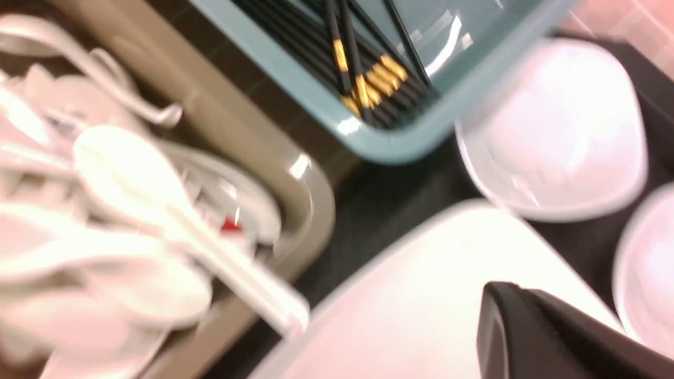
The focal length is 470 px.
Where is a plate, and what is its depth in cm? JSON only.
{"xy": [410, 294], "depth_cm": 31.4}
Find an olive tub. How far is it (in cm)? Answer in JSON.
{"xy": [316, 200], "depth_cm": 24.3}
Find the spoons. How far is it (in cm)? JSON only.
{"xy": [131, 179], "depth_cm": 26.1}
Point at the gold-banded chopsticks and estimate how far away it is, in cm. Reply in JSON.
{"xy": [364, 89], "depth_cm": 32.5}
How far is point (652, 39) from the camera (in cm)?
38.2
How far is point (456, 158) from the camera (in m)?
0.337
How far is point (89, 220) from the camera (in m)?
0.257
